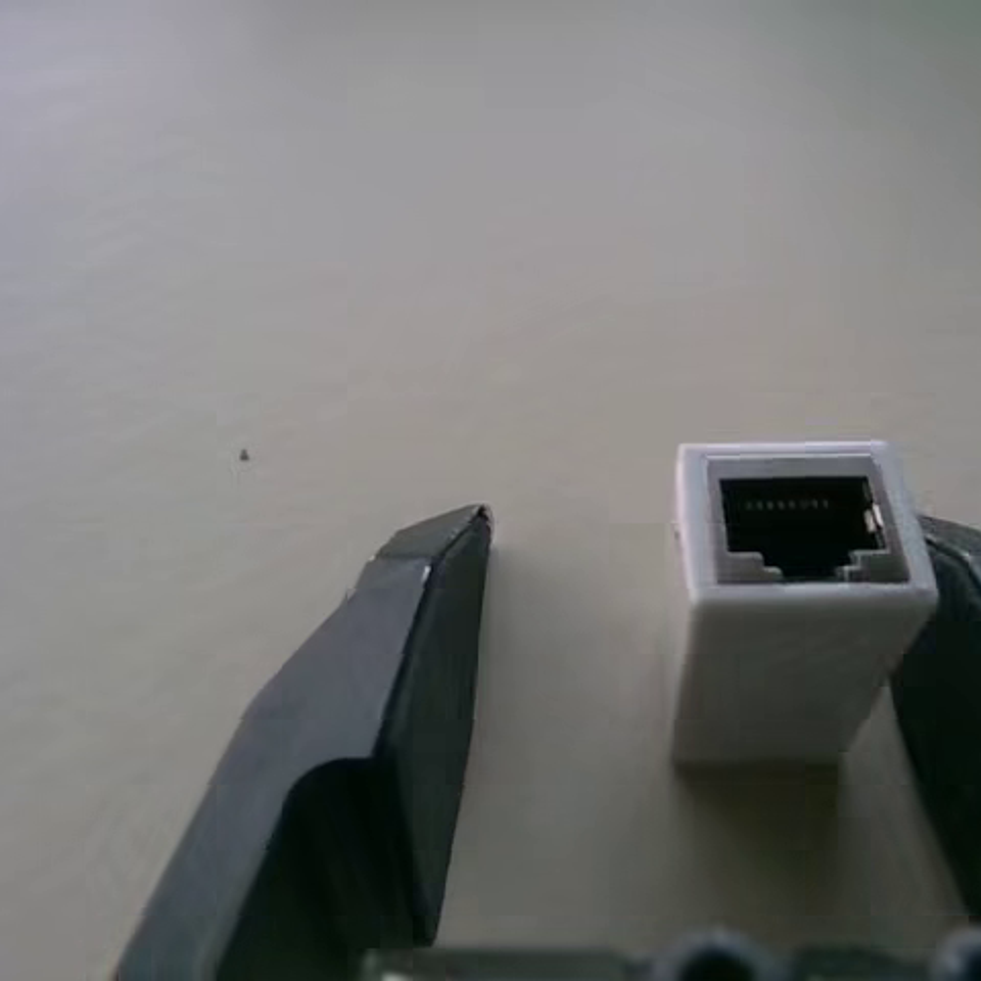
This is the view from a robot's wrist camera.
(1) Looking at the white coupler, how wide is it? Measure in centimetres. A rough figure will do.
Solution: Approximately 2 cm
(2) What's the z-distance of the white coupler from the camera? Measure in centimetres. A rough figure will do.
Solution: Approximately 7 cm
